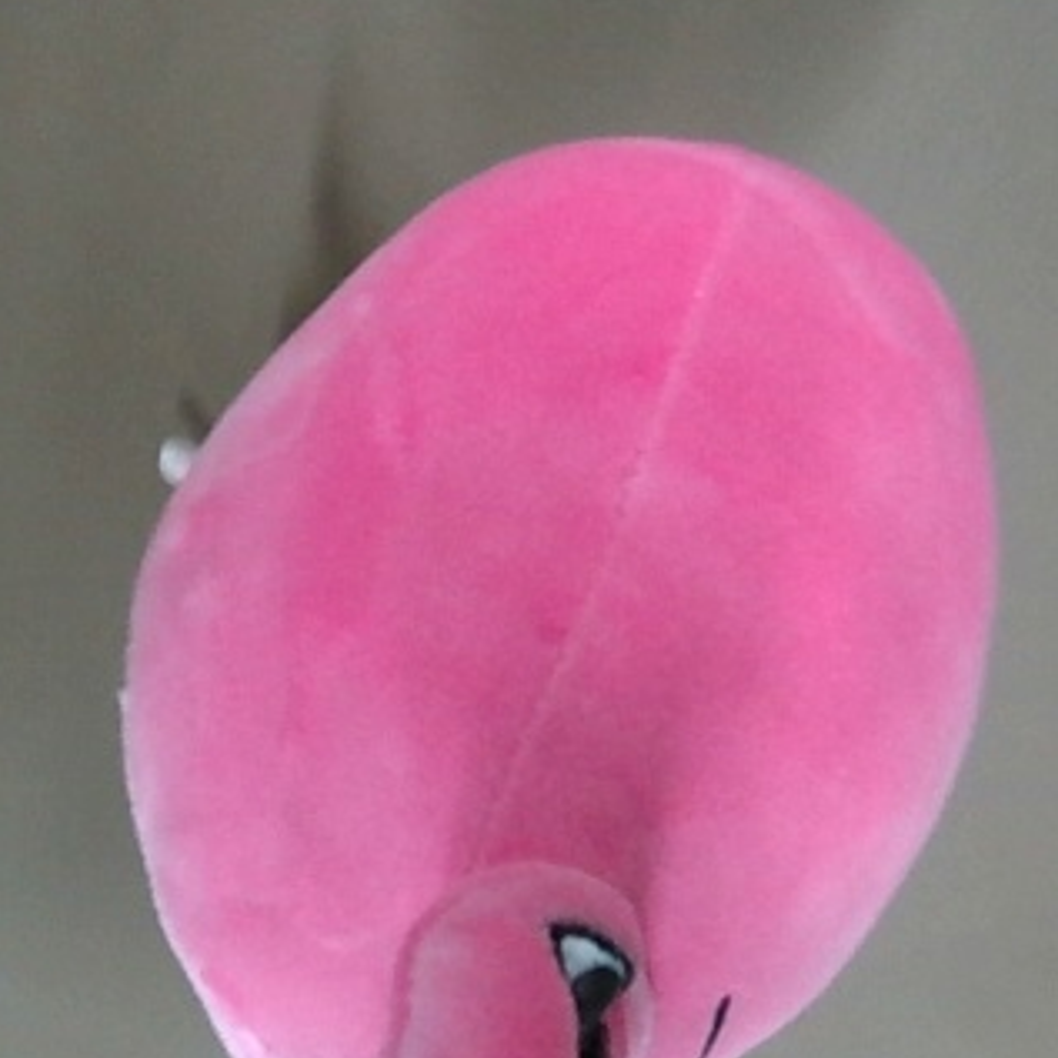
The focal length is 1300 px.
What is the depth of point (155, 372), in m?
0.553
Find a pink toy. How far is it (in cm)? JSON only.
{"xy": [565, 592], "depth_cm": 17.5}
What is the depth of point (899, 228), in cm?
47.1
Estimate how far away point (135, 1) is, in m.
0.473
